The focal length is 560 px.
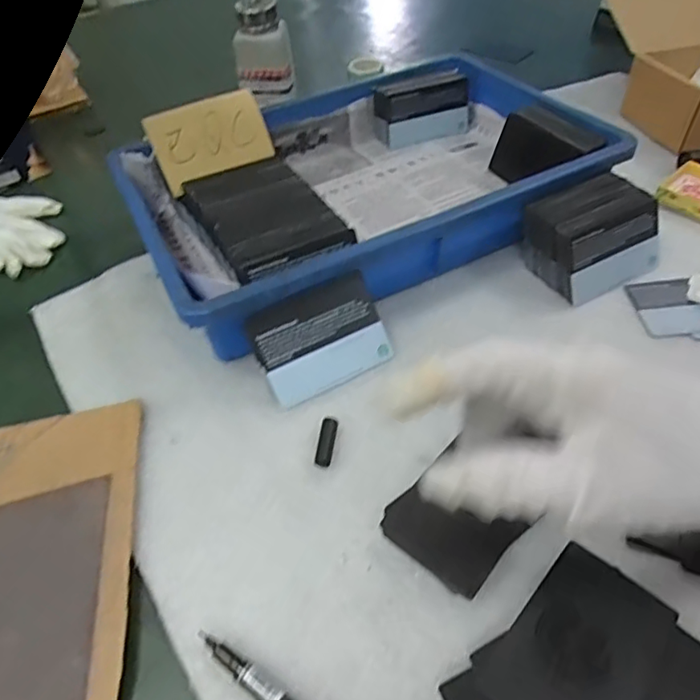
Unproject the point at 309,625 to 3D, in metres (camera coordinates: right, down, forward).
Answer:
(-0.020, 0.133, 0.271)

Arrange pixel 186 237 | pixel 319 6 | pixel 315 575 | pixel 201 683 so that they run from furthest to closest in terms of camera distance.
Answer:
pixel 319 6 → pixel 186 237 → pixel 315 575 → pixel 201 683

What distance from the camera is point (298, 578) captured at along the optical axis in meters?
0.286

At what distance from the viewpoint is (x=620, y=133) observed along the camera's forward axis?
43.9 centimetres

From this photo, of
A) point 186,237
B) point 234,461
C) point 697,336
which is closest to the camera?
point 234,461

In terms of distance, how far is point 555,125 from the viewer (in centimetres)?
45.7

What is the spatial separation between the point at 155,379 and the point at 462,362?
0.245m

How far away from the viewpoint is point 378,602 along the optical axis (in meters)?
0.276

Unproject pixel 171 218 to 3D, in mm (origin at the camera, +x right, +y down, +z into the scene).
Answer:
(-161, -118, 505)

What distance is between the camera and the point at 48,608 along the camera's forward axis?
276mm

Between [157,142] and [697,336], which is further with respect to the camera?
[157,142]

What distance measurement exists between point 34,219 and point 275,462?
35.4cm

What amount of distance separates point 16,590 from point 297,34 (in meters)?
1.465

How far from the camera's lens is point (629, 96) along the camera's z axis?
577 mm

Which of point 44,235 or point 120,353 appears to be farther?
point 44,235

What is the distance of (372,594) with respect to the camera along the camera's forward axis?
0.280 metres

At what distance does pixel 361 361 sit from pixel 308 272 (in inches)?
2.71

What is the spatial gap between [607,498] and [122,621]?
0.756 ft

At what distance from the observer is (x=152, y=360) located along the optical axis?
39.3 centimetres

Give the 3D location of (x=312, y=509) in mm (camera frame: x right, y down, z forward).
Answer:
(-21, 88, 310)

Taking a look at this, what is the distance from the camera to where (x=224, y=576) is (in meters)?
0.287

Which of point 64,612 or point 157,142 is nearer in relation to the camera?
point 64,612
